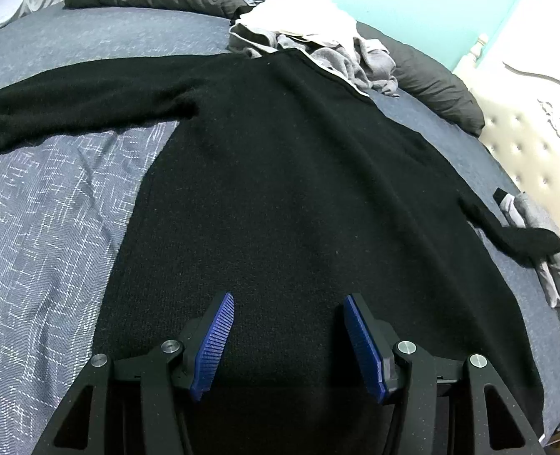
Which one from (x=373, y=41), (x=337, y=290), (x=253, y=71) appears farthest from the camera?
(x=373, y=41)

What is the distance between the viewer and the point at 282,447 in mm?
83

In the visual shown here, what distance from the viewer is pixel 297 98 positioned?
0.274 m

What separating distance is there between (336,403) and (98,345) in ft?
0.384

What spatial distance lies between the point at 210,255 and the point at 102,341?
2.94 inches

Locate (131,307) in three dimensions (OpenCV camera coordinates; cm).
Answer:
(-7.1, 3.8, 10.4)

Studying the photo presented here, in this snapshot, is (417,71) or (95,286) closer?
(95,286)

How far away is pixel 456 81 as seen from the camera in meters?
0.768

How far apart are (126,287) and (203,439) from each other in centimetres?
8.1

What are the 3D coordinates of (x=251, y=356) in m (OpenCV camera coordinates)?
(-0.014, 0.060, 0.109)

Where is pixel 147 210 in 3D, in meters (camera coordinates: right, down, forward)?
(-0.079, -0.010, 0.140)

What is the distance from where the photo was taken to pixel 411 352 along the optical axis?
70 mm

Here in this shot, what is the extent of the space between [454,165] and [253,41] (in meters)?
0.520

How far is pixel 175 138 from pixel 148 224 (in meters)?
0.079

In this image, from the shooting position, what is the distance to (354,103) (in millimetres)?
381

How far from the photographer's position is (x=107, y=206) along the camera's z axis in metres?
0.136

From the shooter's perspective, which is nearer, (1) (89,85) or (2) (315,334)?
(2) (315,334)

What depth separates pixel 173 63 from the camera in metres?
0.240

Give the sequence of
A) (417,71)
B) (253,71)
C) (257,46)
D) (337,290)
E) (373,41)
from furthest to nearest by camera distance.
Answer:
(417,71)
(373,41)
(257,46)
(253,71)
(337,290)

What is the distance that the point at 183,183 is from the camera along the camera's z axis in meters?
0.156

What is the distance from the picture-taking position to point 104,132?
6.27 inches

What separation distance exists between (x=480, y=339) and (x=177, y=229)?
23.1 centimetres

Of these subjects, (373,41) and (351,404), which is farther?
(373,41)
